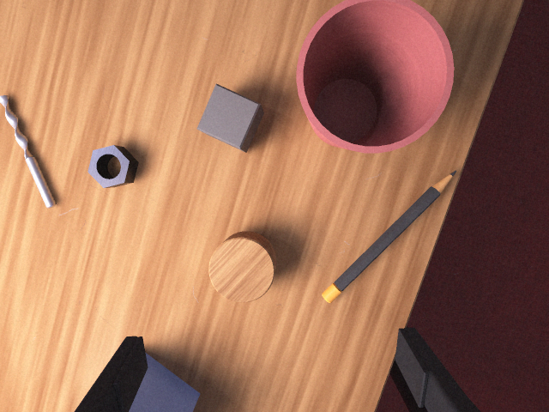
Which has more distance from the camera: the cup near column 374, row 75 or pixel column 410, row 319?
=> Pixel column 410, row 319.
Which has more distance from the camera: pixel column 495, row 313 or the cylinder near column 243, row 267?
=> Pixel column 495, row 313.
Which has more distance from the camera: the cube near column 231, row 118 or pixel column 59, row 257?
=> Pixel column 59, row 257.
Can you tell if pixel column 533, row 354 is closer to the camera than the nut near column 102, row 166?
=> No.
